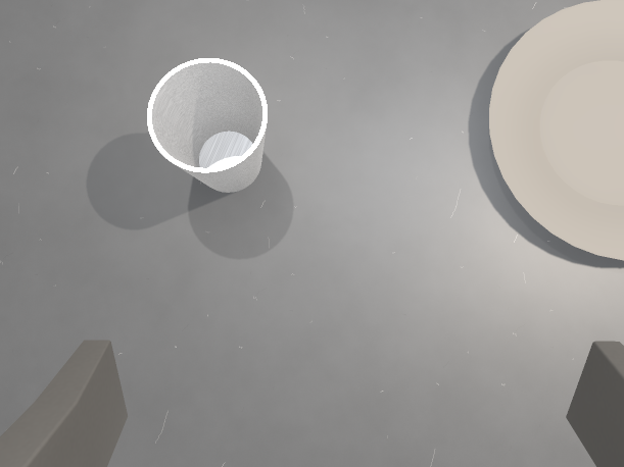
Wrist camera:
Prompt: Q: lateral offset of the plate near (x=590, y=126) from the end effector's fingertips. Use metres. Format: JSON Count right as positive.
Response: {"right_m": 0.225}

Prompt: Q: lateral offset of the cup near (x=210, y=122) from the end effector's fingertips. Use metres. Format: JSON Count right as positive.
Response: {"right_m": -0.080}

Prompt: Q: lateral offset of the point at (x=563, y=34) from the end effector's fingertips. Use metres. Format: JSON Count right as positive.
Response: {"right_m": 0.203}

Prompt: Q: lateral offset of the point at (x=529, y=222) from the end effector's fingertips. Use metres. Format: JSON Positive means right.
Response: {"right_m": 0.172}

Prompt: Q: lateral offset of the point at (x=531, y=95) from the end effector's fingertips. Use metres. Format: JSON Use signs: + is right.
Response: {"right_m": 0.176}

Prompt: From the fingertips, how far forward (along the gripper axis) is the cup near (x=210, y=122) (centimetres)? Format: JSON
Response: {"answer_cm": 30.8}

